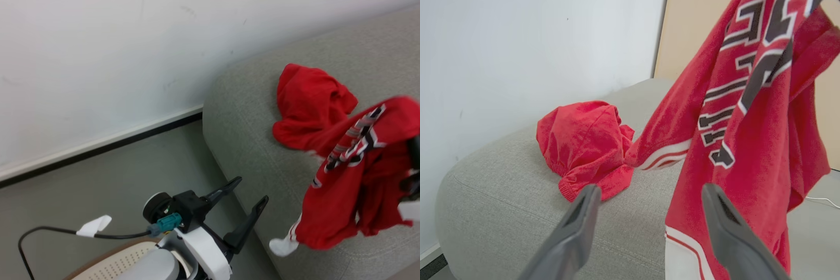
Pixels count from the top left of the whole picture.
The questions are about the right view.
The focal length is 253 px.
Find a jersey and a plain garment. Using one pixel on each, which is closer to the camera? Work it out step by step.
Jersey: pixel (752, 130), depth ≈ 17.4 cm
Plain garment: pixel (585, 145), depth ≈ 35.7 cm
Comparison: 17.4 < 35.7
Closer to the camera: jersey
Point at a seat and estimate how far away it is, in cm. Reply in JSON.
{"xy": [521, 207], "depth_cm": 36.8}
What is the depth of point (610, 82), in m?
1.12
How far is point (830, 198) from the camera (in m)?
1.18
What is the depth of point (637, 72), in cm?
137.7
